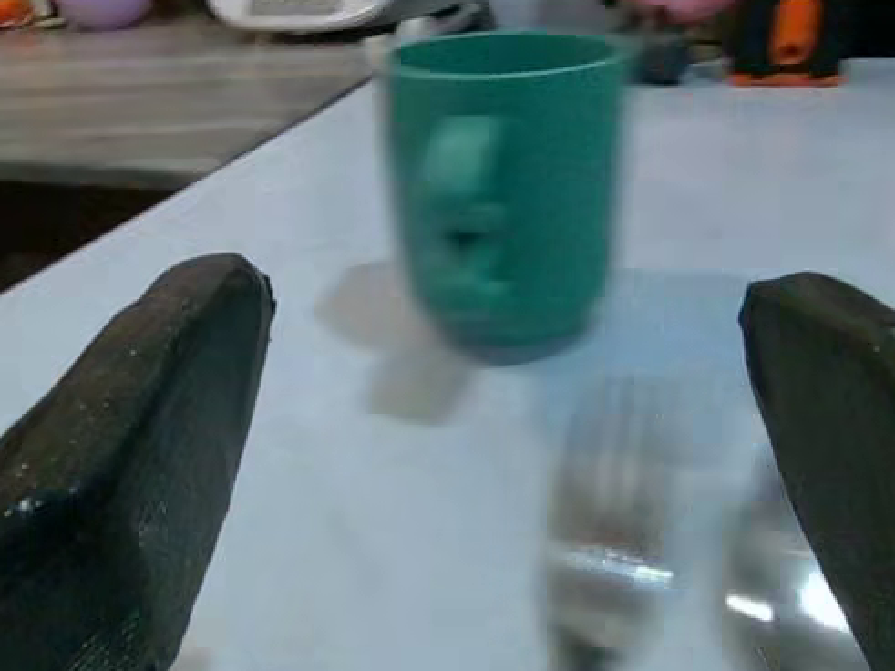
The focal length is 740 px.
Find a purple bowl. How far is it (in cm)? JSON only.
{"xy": [92, 2], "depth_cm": 99.5}
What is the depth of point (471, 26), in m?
0.961
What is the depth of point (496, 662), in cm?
14.7
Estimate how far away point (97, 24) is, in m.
1.017
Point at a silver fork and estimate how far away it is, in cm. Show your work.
Position in the image: (606, 567)
Edge pixels: (549, 541), (664, 541)
Span in pixels = 664 − 549 = 115 px
True span ≈ 2.6 cm
Distance = focal length × true span ÷ span in pixels = 740 × 2.6 ÷ 115 = 16.7 cm
